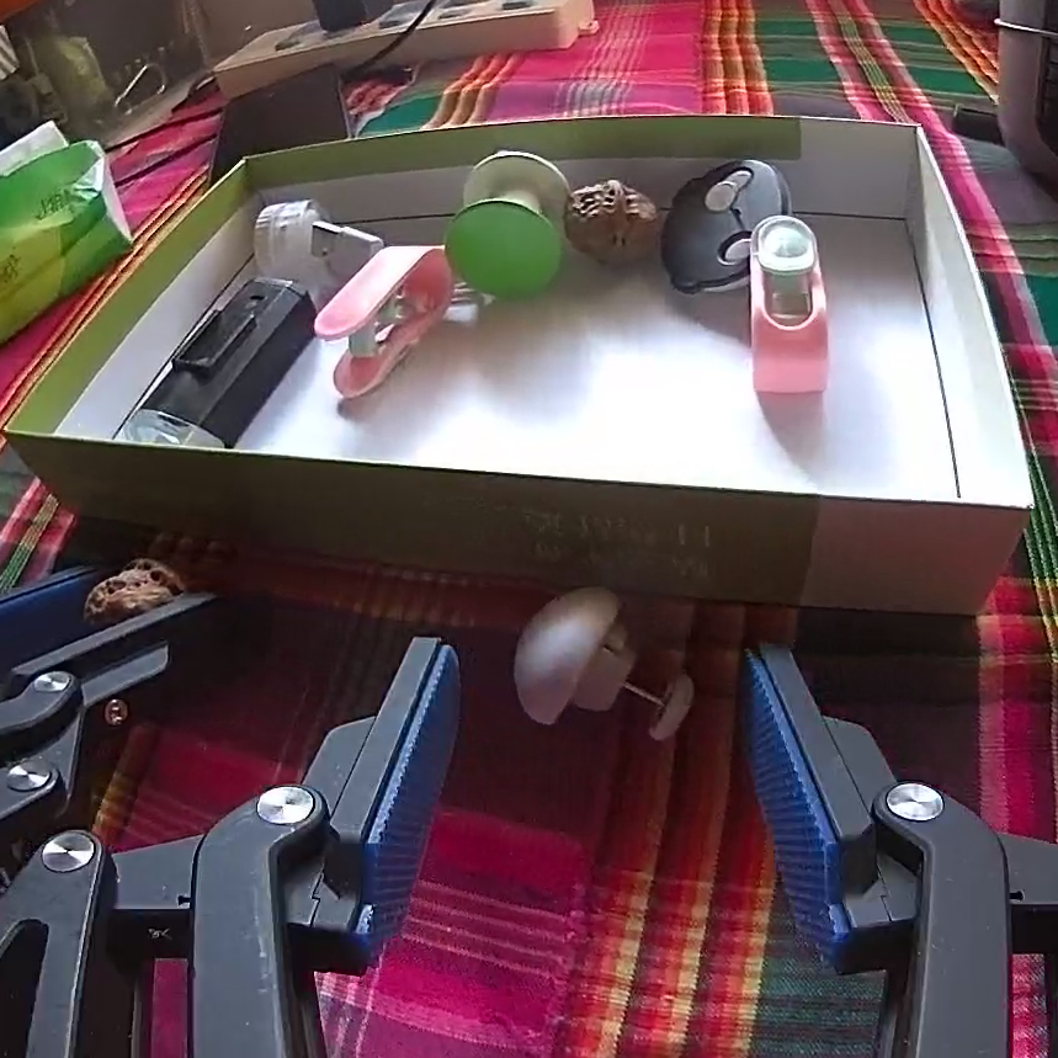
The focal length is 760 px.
range the pink nail clipper at (x=783, y=266) to the pink clip at (x=394, y=299): 0.101 m
grip width for the walnut at (x=612, y=222): 0.026 m
camera proximity the pink nail clipper at (x=783, y=266) vs the walnut at (x=612, y=222): the pink nail clipper
the pink clip at (x=394, y=299) camera range: 0.195 m
